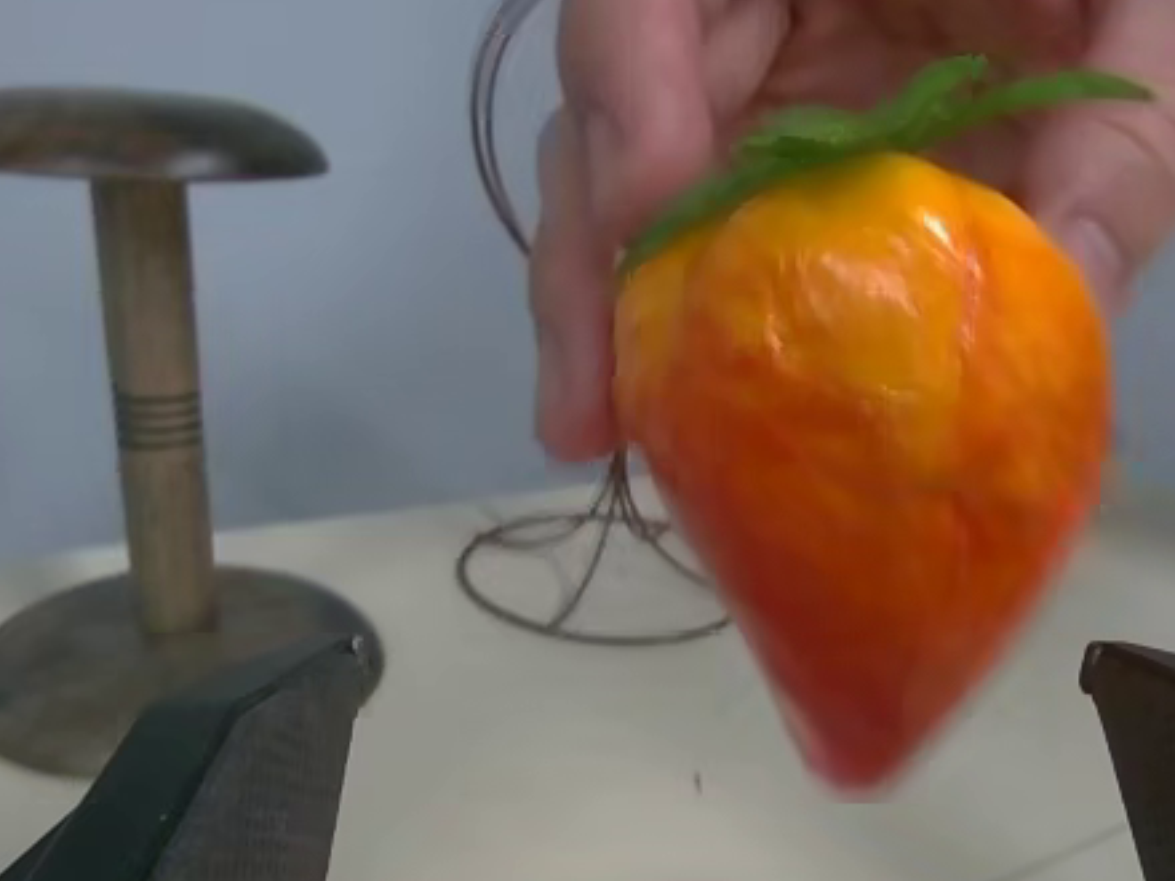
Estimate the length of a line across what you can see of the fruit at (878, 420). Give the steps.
Physical span ≈ 4.9 cm
Edge pixels: (616, 394), (1107, 444)
Apparent span = sqrt((1107 - 616)^2 + (444 - 394)^2) = 494 px
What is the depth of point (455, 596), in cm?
52.4
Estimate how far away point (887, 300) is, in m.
0.091
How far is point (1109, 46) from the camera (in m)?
0.133
